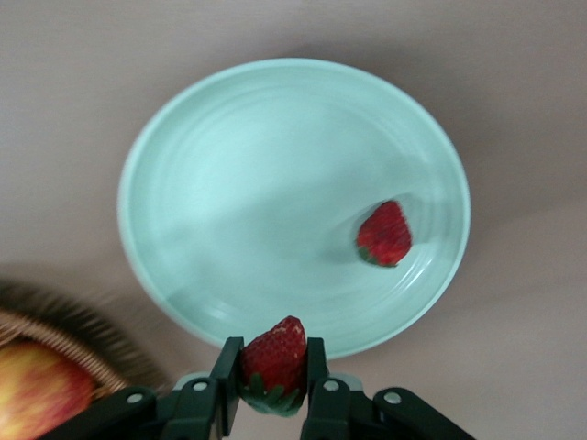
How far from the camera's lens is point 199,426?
0.089 meters

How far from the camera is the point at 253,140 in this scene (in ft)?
0.653

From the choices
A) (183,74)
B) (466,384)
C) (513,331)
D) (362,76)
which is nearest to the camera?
(362,76)

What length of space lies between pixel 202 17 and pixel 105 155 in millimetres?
98

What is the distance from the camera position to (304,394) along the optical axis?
136 millimetres

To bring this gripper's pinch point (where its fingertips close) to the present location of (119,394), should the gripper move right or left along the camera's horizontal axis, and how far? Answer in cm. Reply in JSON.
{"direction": "left", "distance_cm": 4.5}

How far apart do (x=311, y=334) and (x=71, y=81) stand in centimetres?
21.5

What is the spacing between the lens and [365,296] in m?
0.246

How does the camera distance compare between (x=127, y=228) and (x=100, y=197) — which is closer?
(x=127, y=228)

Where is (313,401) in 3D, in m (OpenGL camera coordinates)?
(0.005, -0.055, -0.109)

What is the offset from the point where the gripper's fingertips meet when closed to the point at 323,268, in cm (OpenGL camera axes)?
(2.8, 3.3, -7.5)

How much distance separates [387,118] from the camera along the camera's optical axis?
0.186 metres

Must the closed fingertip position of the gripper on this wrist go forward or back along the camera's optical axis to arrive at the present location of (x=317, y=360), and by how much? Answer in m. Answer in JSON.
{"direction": "back", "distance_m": 0.026}

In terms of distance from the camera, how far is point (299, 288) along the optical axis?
24.7cm

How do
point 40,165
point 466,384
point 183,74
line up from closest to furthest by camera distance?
point 183,74 < point 40,165 < point 466,384

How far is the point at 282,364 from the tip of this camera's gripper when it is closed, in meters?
0.032

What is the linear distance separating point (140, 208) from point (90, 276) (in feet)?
0.292

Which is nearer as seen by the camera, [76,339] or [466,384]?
[76,339]

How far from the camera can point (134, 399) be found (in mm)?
107

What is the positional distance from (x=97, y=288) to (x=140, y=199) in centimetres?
10.1

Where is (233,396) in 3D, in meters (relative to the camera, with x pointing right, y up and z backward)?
(-0.024, -0.067, -0.137)

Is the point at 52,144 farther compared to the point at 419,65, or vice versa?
the point at 52,144

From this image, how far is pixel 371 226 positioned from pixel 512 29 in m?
0.122

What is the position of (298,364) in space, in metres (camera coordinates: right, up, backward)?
(0.001, -0.054, -0.136)

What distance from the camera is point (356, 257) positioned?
9.25 inches

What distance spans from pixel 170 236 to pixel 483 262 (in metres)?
0.209

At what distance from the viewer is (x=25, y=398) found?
22.5cm
